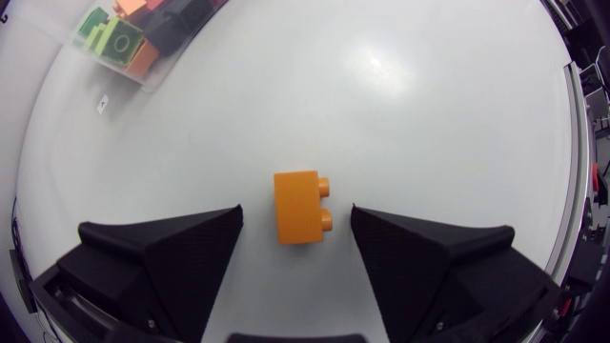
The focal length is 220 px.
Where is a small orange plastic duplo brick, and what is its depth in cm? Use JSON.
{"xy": [297, 207], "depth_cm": 9.1}
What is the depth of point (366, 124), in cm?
12.4
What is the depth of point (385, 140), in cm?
12.2
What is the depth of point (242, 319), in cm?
11.0
